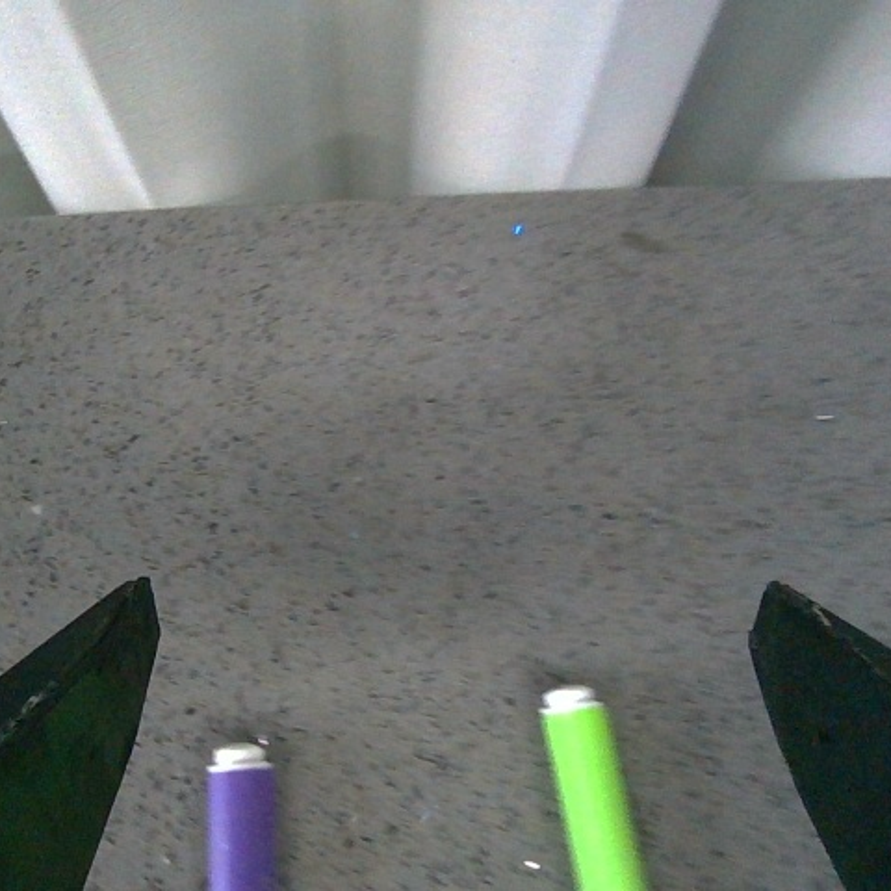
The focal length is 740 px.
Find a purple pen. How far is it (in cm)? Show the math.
Pixel: (244, 825)
Edges: (206, 816), (275, 816)
Size in the image = 275 − 206 = 69 px
Actual size ≈ 1.7 cm
Depth = focal length × actual size / size in the image = 740 × 1.7 / 69 = 18.2 cm
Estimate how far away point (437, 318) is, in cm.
26.0
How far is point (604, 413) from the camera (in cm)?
24.3
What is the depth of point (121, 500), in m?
0.229
